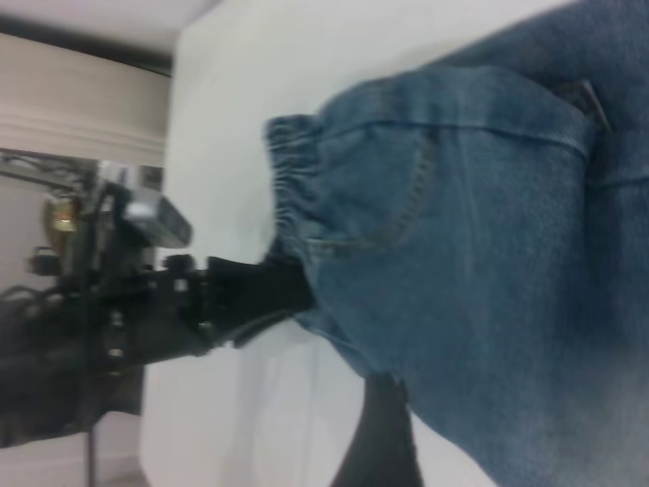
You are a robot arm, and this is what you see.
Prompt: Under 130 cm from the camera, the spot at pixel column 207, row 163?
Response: Yes

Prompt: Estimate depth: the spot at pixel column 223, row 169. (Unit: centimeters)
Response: Roughly 63.4 cm from the viewpoint.

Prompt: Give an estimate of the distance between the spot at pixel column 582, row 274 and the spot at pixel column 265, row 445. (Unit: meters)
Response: Straight line: 0.329 m.

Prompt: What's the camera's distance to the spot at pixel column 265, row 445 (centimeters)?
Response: I'd estimate 49.5 cm.

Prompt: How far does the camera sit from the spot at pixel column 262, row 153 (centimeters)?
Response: It's roughly 55.0 cm from the lens.

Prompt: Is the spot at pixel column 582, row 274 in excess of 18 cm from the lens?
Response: Yes

